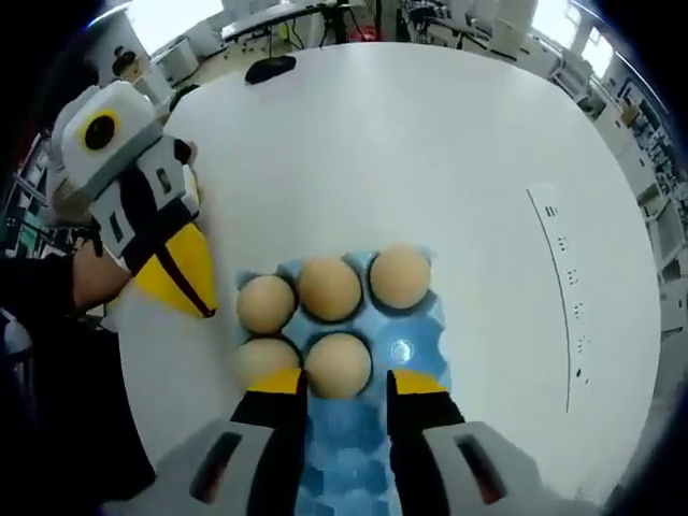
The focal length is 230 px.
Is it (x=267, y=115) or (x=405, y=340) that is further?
(x=267, y=115)

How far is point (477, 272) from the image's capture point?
181mm

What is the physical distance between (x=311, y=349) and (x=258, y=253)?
4.27 inches

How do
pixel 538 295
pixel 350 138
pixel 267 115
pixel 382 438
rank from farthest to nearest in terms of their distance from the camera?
pixel 267 115, pixel 350 138, pixel 538 295, pixel 382 438

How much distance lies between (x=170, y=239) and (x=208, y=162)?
0.689ft

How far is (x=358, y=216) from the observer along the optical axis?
201mm

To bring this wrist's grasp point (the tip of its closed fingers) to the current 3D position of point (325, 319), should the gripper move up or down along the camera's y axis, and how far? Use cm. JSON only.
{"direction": "up", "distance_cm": 2.0}

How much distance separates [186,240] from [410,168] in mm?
209

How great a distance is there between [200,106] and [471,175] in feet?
1.62

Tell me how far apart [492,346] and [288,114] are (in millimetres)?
360

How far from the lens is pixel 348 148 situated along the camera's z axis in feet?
0.74

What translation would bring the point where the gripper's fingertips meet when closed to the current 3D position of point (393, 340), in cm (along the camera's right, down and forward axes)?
(2.1, -0.4, 2.1)

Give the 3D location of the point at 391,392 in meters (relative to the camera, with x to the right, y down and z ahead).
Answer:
(0.020, 0.058, 0.092)

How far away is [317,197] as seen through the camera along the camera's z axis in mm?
210

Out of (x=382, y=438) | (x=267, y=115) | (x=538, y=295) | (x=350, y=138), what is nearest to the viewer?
(x=382, y=438)

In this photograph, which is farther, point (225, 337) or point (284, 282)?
point (225, 337)

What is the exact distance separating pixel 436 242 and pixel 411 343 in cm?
9.3

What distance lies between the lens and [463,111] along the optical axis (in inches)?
9.47

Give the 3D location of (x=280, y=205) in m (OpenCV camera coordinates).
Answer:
(-0.066, -0.059, 0.210)

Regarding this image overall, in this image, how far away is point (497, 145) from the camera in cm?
22.1

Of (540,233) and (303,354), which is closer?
(303,354)

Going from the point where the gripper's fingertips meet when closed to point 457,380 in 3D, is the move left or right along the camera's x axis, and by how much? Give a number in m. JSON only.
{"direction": "right", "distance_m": 0.081}

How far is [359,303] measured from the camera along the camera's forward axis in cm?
15.0

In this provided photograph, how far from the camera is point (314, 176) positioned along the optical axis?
217 millimetres

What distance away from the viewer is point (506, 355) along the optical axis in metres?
0.16

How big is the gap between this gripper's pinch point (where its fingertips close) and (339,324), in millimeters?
32

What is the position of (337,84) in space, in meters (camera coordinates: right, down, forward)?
(-0.017, -0.283, 0.268)
